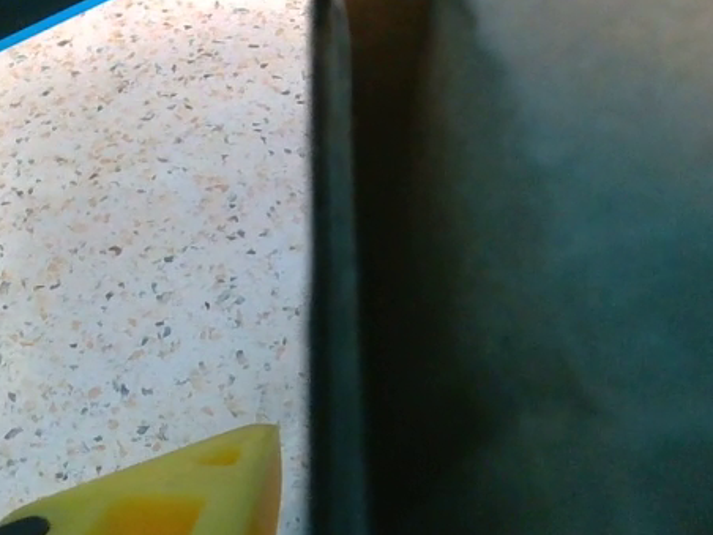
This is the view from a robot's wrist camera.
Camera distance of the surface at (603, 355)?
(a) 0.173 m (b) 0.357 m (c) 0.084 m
a
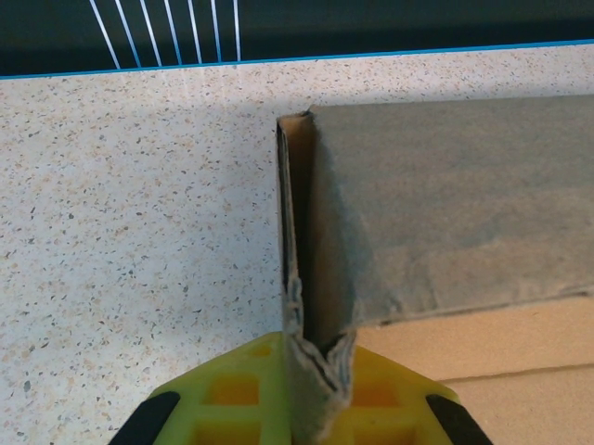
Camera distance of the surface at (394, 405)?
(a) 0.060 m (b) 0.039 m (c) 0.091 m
a
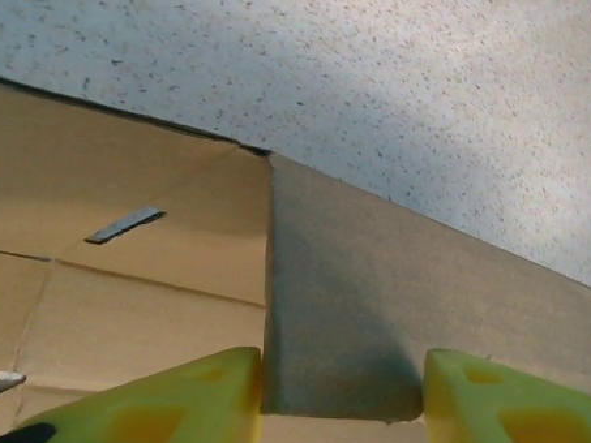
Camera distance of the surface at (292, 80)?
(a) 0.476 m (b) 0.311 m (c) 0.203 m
b
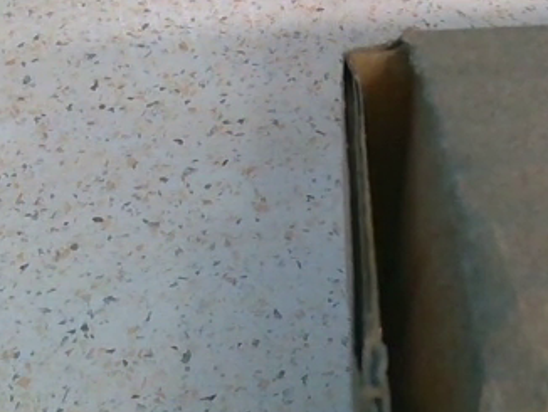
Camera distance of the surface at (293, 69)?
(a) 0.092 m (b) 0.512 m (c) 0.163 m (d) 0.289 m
d
